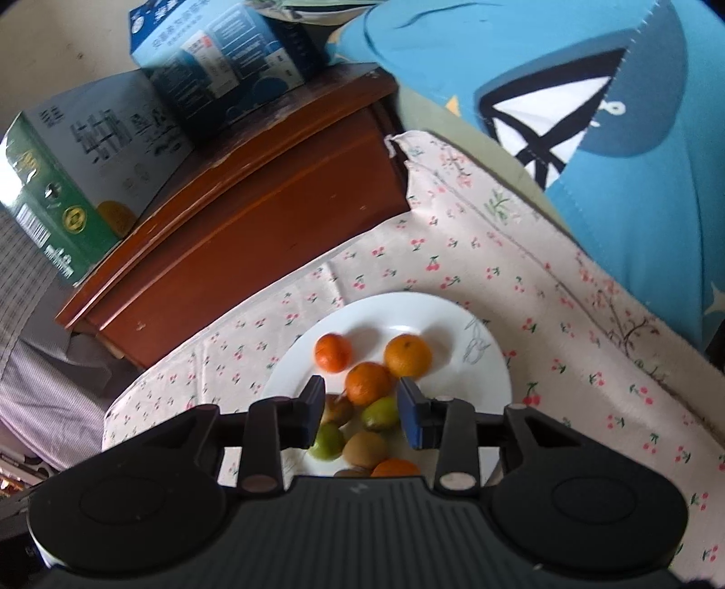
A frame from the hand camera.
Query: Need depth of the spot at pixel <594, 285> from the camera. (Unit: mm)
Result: 143 mm
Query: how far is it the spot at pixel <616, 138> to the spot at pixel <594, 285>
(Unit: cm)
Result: 8.2 cm
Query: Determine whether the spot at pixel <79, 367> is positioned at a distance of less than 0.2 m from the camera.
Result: no
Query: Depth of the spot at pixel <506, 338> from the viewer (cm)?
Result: 23.2 cm
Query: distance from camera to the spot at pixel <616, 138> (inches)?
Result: 3.3 in
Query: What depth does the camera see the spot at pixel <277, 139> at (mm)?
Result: 273 mm
